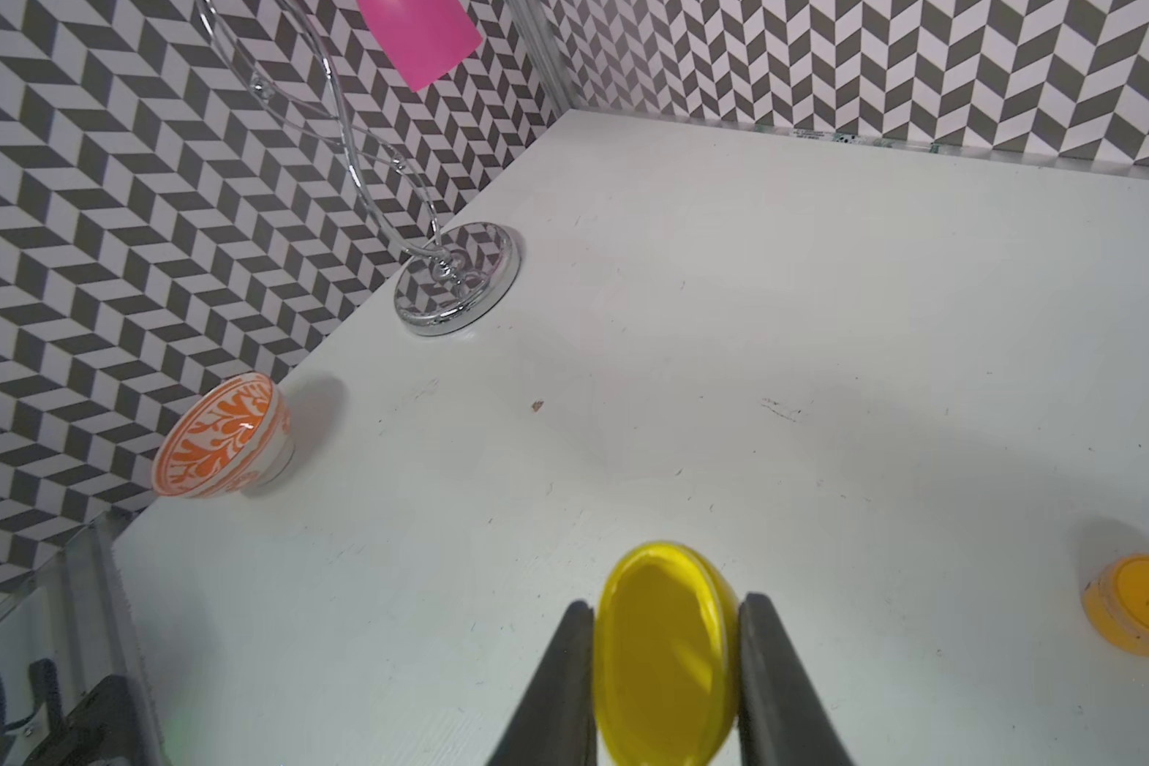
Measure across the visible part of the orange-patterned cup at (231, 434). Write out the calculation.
Actual size ≈ 13.4 cm
Edge pixels: (155, 458), (289, 417)
Apparent size = sqrt((289 - 155)^2 + (458 - 417)^2) = 140 px
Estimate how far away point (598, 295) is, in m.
0.483
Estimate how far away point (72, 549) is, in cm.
48.6
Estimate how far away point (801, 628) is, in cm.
26.9
